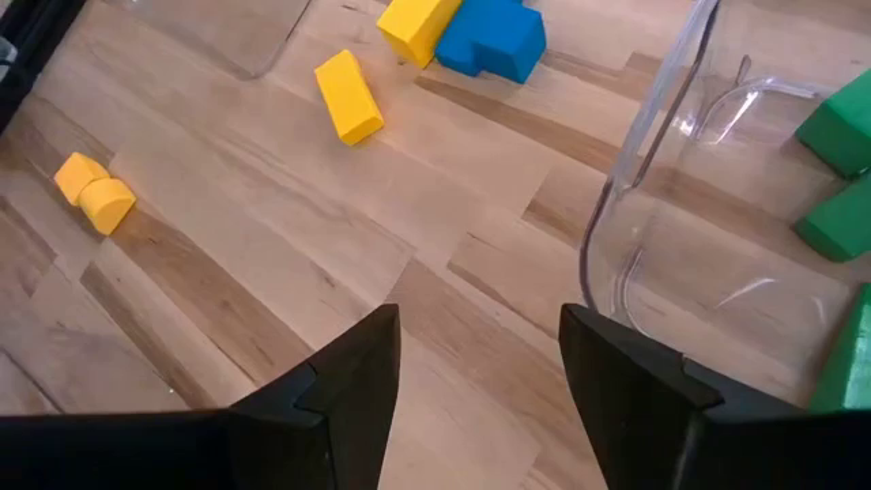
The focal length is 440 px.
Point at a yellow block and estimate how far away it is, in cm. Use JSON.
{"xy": [355, 113], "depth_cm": 28.7}
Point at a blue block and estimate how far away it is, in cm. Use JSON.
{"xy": [491, 41], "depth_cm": 24.7}
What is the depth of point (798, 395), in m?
0.193
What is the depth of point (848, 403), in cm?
16.8
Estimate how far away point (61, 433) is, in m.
0.035
